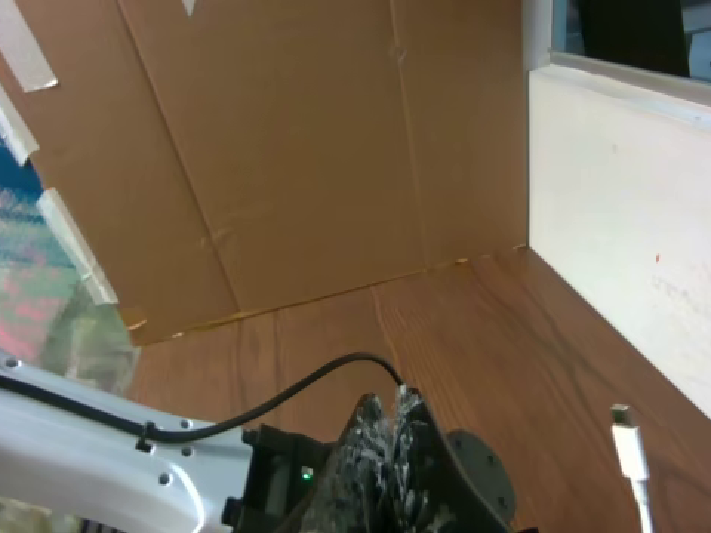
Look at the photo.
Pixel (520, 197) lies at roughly 0.945 m from the camera.
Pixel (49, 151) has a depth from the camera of 0.774 m.
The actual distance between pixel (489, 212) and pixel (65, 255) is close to 0.786 m.
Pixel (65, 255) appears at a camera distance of 0.864 m.
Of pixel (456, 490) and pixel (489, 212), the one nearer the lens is pixel (456, 490).
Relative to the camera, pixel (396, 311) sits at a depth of 0.900 m.
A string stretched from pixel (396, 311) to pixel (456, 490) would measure 0.842 m.
